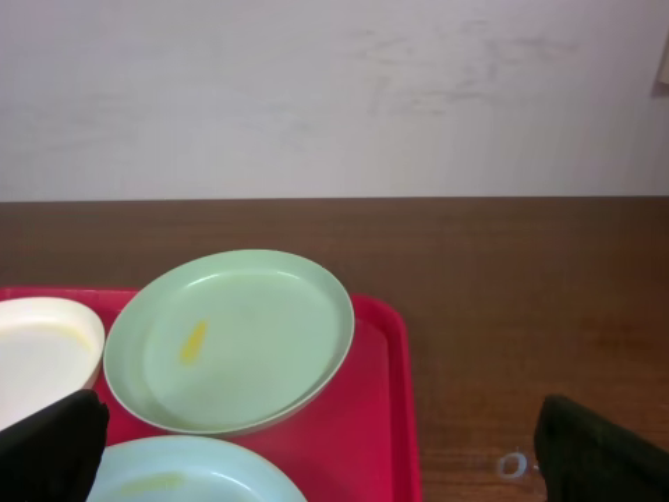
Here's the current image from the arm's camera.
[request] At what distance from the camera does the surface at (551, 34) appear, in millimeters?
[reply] About 522 mm from the camera.
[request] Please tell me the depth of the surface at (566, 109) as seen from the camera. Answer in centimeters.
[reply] It's about 56.0 cm away.
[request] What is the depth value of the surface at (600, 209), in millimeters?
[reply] The camera is 558 mm from the surface at (600, 209).
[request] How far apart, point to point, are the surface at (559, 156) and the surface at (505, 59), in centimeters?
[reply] Best guess: 14.6 cm.
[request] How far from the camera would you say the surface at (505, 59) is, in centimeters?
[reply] 53.7 cm from the camera.
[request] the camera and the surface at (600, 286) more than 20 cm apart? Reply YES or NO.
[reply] YES
